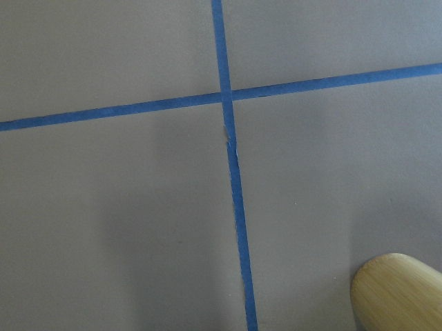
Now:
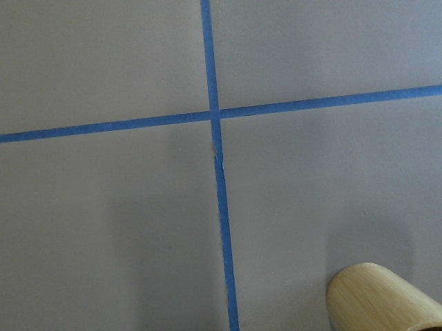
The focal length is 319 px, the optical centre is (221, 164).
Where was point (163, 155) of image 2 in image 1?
[170, 142]
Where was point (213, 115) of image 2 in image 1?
[224, 97]
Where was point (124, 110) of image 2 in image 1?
[126, 93]
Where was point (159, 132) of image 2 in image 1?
[165, 116]
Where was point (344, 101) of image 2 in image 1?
[368, 78]
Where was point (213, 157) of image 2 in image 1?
[226, 143]
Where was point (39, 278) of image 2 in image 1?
[39, 278]
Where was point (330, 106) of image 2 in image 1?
[353, 84]
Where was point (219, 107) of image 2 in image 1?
[231, 88]
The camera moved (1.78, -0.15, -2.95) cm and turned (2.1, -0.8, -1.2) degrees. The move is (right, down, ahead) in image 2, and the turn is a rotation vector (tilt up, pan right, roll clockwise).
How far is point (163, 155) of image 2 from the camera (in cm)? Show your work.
In image 1: (170, 142)
Lens distortion: small
With the camera's turn undone = (170, 142) rotated by (-2.1, 0.8, 1.2) degrees = (175, 153)
Parallax in x = 175 - 163 = 12 px
Pixels from centre = 175 - 221 = -46 px
Depth = (focal length · move right - pixels from centre · move ahead) / parallax = (319 · 1.78 - (-46) · (-2.95)) / 12 = (567.82 - 135.7) / 12 = 432.12 / 12 = 36.0 cm
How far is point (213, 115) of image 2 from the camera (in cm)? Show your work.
In image 1: (224, 97)
Lens distortion: small
With the camera's turn undone = (224, 97) rotated by (-2.1, 0.8, 1.2) degrees = (230, 109)
Parallax in x = 230 - 213 = 17 px
Pixels from centre = 230 - 221 = 9 px
Depth = (focal length · move right - pixels from centre · move ahead) / parallax = (319 · 1.78 - 9 · (-2.95)) / 17 = (567.82 - (-26.55)) / 17 = 594.37 / 17 = 35.0 cm
